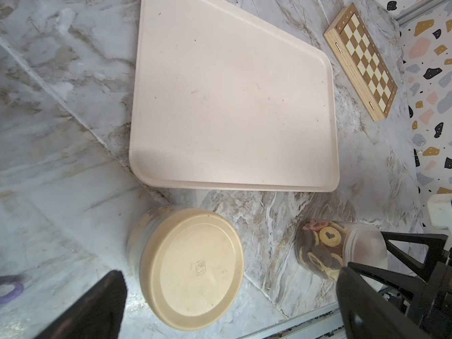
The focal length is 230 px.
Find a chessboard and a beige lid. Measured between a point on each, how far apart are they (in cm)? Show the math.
Chessboard: at (346, 35), depth ~ 48.4 cm
Beige lid: at (193, 253), depth ~ 16.8 cm
Difference across the image ~ 41.1 cm
Depth difference = 48.4 - 16.8 = 31.6 cm
Distance = sqrt(difference across the image**2 + depth difference**2) = sqrt(41.1**2 + 31.6**2) = 51.8 cm
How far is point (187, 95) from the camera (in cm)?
30.0
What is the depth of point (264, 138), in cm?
36.0
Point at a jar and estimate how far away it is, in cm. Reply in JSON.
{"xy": [333, 243], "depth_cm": 31.3}
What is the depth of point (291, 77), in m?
0.41
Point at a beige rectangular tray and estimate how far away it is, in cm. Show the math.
Pixel: (234, 120)
Edges: (232, 189), (242, 9)
Span in the image = sqrt((242 - 232)**2 + (189 - 9)**2) = 180 px
Real span ~ 26.6 cm
Distance = focal length * real span / span in the image = 230 * 26.6 / 180 = 34.0 cm
